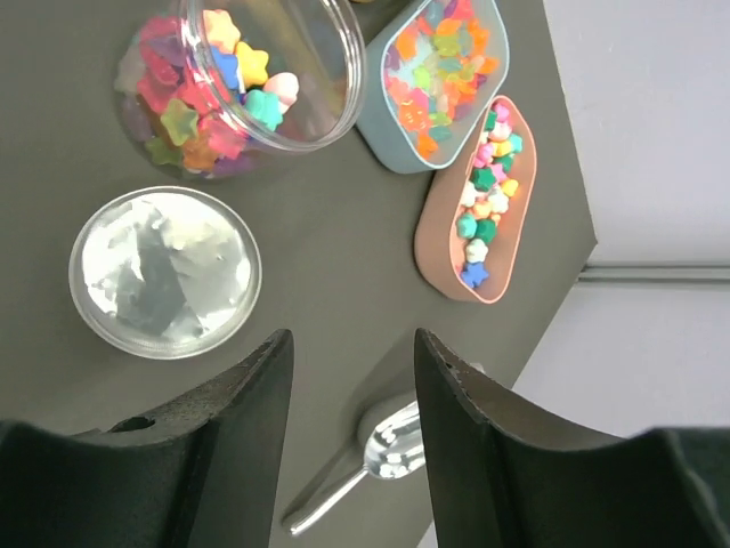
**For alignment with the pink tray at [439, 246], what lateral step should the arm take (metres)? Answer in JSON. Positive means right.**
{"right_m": 0.06}

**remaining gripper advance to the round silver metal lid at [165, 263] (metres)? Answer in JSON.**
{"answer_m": 0.08}

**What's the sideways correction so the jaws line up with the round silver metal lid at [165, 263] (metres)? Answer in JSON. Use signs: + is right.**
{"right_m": -0.10}

